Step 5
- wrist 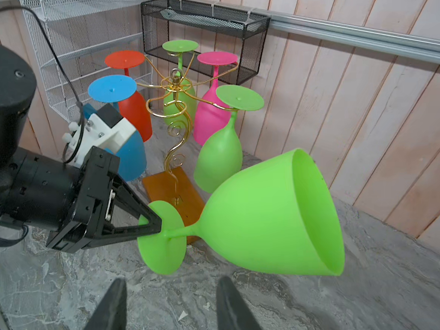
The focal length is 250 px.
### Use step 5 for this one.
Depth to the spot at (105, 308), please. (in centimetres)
The spot at (105, 308) appears at a camera distance of 7.4 cm.

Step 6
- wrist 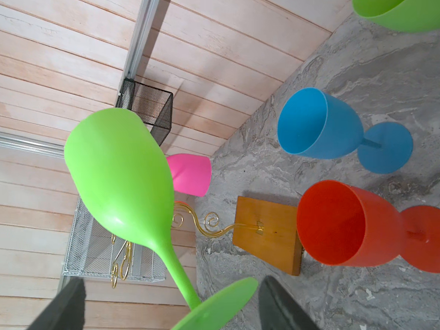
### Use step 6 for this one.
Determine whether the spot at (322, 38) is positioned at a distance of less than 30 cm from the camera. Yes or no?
No.

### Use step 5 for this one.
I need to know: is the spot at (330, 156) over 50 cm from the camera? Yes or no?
Yes.

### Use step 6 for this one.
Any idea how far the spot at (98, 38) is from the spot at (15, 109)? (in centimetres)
In the real scene, the spot at (98, 38) and the spot at (15, 109) are separated by 41.4 cm, point to point.

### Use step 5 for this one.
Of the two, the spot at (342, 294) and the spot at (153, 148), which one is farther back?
Given the spot at (342, 294) and the spot at (153, 148), the farther one from the lens is the spot at (153, 148).

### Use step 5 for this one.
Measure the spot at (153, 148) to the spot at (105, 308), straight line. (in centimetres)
The distance from the spot at (153, 148) to the spot at (105, 308) is 75.5 cm.

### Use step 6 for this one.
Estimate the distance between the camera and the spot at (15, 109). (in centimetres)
The camera sees the spot at (15, 109) at a depth of 68.5 cm.

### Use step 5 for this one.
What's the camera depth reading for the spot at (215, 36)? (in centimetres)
The distance from the camera to the spot at (215, 36) is 74.5 cm.

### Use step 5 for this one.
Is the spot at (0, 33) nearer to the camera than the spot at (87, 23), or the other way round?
In the comparison between the spot at (87, 23) and the spot at (0, 33), the closer to the camera is the spot at (0, 33).

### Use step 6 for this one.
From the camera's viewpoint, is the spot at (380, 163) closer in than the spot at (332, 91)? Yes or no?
Yes.

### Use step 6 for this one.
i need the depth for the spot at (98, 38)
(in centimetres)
The distance from the camera to the spot at (98, 38) is 53.4 cm.

